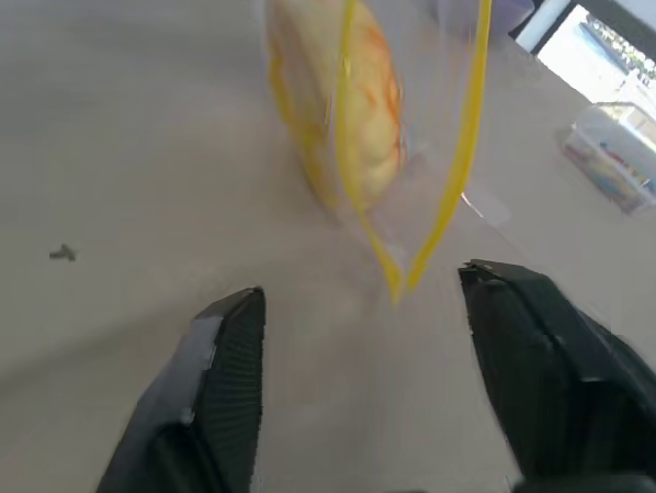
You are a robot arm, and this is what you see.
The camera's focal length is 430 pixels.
[request] Let me know whether the point at 251,424 is farther from the camera than 20 cm.
[reply] no
[request] i need the depth for the point at 518,281
Answer in cm. Tell me briefly.
[reply] Around 7.9 cm.
[request] please estimate depth for the point at 259,189
Answer in cm. Tell me briefly.
[reply] I'd estimate 19.2 cm.
